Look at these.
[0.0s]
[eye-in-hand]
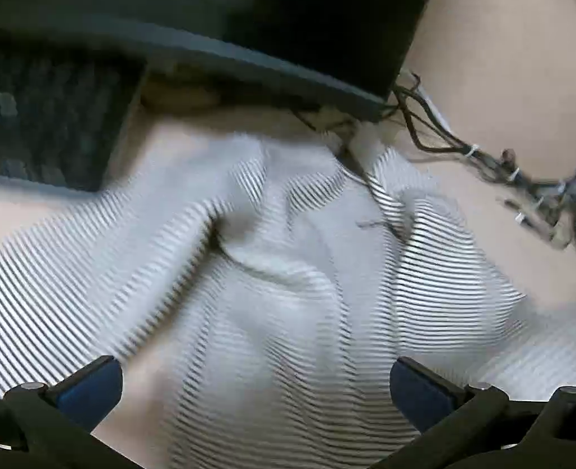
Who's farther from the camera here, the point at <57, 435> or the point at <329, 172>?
the point at <329, 172>
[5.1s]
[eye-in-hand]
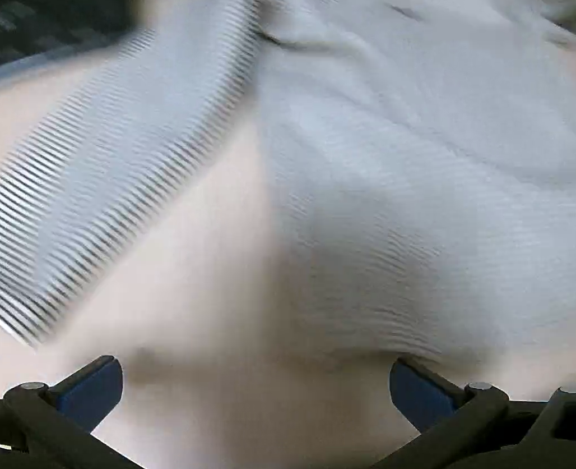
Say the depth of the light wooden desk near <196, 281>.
17.0cm
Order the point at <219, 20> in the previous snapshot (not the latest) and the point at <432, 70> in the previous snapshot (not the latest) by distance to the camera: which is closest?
the point at <219, 20> in the previous snapshot (not the latest)
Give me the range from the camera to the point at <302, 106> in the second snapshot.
23.3cm
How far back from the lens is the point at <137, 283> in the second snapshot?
16.7cm
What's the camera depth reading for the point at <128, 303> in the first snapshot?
20.2cm
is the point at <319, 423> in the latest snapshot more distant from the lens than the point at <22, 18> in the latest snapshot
nope
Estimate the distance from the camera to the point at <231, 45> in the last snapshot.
24.9cm
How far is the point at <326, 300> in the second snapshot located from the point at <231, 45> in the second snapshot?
17.5cm
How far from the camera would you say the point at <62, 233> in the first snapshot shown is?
23.1cm
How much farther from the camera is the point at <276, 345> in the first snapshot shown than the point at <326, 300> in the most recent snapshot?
3.6cm
